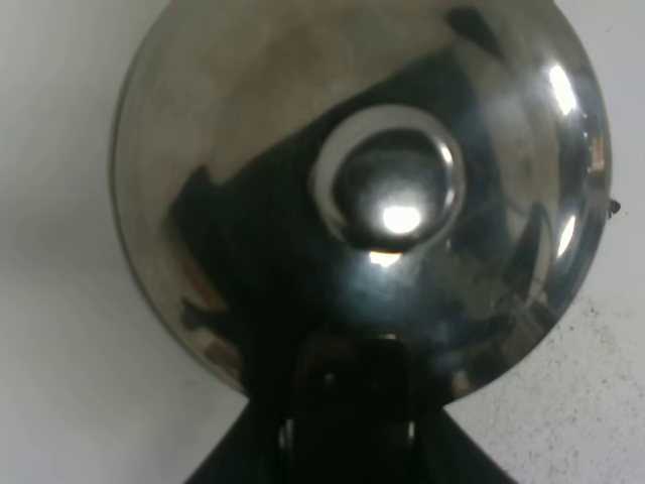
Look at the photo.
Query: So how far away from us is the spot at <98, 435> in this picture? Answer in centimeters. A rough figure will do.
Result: 19 cm
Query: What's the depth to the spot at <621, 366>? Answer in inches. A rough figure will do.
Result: 7 in
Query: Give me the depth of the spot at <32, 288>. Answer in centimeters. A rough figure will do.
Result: 19 cm
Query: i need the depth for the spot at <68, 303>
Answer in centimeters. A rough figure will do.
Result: 19 cm
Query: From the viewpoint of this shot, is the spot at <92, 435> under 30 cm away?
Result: yep
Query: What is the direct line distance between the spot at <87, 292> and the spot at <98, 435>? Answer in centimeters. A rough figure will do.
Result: 4 cm
